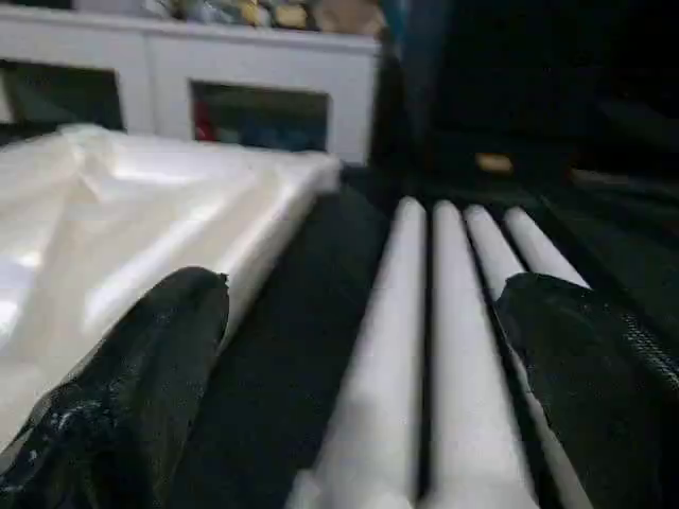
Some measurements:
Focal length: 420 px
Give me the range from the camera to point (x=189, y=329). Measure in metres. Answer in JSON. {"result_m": 0.078}
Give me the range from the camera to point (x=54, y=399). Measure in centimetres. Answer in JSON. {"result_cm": 5.5}
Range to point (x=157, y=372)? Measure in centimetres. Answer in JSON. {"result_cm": 6.6}
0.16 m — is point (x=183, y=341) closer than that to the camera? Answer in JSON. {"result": true}
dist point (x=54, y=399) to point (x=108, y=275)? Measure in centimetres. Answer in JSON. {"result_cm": 24.3}
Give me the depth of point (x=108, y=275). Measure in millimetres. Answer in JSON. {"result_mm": 271}
